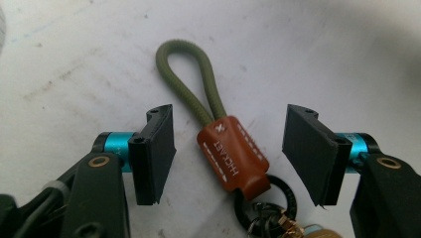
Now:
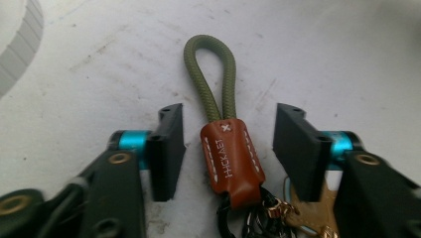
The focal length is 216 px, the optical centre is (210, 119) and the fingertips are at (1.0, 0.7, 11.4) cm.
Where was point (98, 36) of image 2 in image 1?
[65, 59]
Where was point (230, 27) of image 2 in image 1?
[213, 56]
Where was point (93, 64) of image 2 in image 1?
[53, 92]
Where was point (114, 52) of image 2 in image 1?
[79, 78]
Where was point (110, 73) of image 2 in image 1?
[71, 104]
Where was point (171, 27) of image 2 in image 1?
[148, 53]
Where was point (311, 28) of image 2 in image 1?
[304, 55]
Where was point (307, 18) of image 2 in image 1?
[300, 46]
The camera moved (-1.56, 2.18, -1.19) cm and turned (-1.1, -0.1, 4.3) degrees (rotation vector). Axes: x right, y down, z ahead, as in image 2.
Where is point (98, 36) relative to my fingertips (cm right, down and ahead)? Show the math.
Same point in image 1: (65, 59)
Lens distortion: small
Without the rotation = (65, 59) rotated by (1.1, 0.1, -4.3) degrees = (61, 66)
Shift in x = 61 - 98 = -37 px
Pixels from centre = 61 - 210 = -149 px
Depth = (focal length * move right - pixels from centre * move ahead) / shift = (216 * (-1.56) - (-149) * (-1.19)) / (-37) = (-336.96 - 177.31) / (-37) = -514.27 / (-37) = 13.9 cm
Right of the camera = (x - centre x) * depth / focal length = (98 - 210) * 13.9 / 216 = -7.2 cm
Down from the camera = (y - centre y) * depth / focal length = (36 - 119) * 13.9 / 216 = -5.3 cm
From the fingertips = (right, down, depth) - fingertips = (-7.2, -5.3, 13.9) - (1.0, 0.7, 11.4) = (-8.2, -6.0, 2.5) cm
Would the fingertips close on that exact spot? no
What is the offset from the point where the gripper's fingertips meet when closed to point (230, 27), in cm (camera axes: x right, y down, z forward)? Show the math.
Same point in image 1: (213, 56)
Lens distortion: small
Without the rotation = (213, 56) rotated by (1.1, 0.1, -4.3) degrees = (208, 51)
Shift in y = 51 - 27 = 24 px
Pixels from centre = 51 - 119 = -68 px
Depth = (focal length * move down - pixels from centre * move ahead) / shift = (216 * 2.18 - (-68) * (-1.19)) / 24 = (470.88 - 80.92) / 24 = 389.96 / 24 = 16.2 cm
Right of the camera = (x - centre x) * depth / focal length = (230 - 210) * 16.2 / 216 = 1.5 cm
Down from the camera = (y - centre y) * depth / focal length = (27 - 119) * 16.2 / 216 = -6.9 cm
From the fingertips = (right, down, depth) - fingertips = (1.5, -6.9, 16.2) - (1.0, 0.7, 11.4) = (0.5, -7.6, 4.8) cm
Would the fingertips close on that exact spot? no
